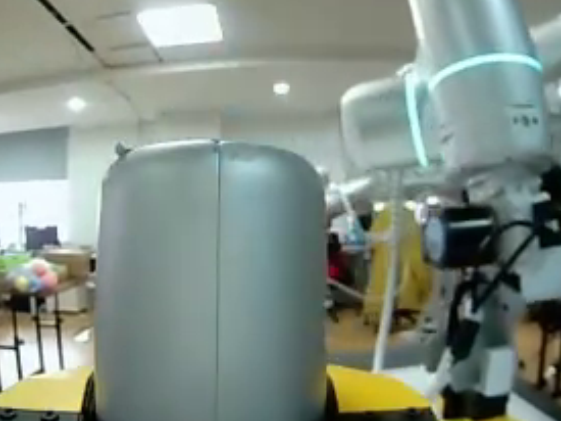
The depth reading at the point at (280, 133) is 5.22 m.
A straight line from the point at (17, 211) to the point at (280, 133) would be 3.46 m long.
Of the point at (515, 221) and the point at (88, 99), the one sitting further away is the point at (88, 99).
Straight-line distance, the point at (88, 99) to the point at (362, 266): 3.44 m.
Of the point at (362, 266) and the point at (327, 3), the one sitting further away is the point at (362, 266).
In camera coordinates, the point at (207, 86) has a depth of 4.38 m.
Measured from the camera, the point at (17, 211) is 4.69 m away.
